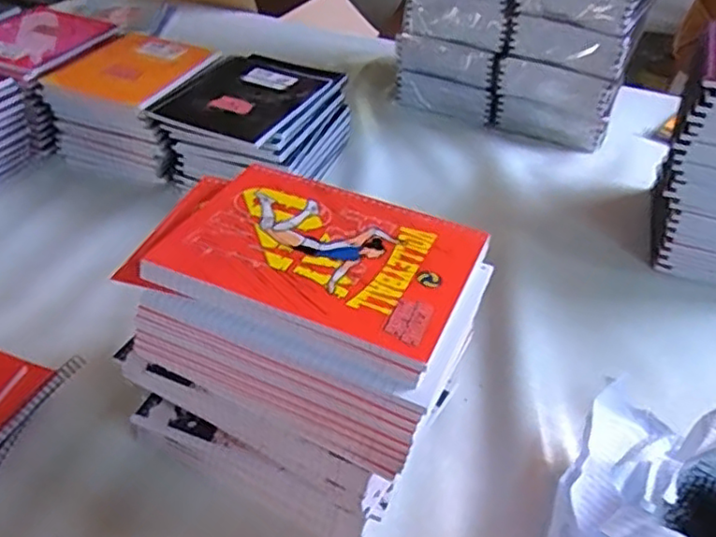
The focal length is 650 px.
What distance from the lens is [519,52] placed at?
992mm

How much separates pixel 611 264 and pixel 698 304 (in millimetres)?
100

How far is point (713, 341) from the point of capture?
703 mm

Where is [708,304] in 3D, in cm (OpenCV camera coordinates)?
(39.3, 4.1, 74.9)

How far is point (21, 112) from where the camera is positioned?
2.707 ft

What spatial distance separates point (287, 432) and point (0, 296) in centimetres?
41.5

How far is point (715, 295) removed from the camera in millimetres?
763

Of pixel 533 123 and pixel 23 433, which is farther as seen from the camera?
pixel 533 123

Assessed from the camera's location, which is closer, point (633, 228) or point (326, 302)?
point (326, 302)

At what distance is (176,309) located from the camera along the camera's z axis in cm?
41.9

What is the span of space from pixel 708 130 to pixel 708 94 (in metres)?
0.038

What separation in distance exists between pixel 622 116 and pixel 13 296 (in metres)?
0.969

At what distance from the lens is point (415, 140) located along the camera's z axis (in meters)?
0.989

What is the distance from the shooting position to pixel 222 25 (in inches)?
53.57

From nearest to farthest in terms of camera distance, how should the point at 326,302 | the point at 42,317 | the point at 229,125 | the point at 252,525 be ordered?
the point at 326,302, the point at 252,525, the point at 42,317, the point at 229,125

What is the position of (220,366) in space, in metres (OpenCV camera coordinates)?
(-0.092, 0.065, 0.424)

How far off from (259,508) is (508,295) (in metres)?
0.348

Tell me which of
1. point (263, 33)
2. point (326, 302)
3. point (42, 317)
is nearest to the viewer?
point (326, 302)

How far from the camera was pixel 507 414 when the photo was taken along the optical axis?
1.895 ft

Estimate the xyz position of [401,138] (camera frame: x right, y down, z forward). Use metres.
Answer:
(0.065, -0.199, 0.997)

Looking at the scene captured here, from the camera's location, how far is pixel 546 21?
0.964 metres

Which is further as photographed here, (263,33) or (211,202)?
(263,33)

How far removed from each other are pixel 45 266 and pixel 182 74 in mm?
332
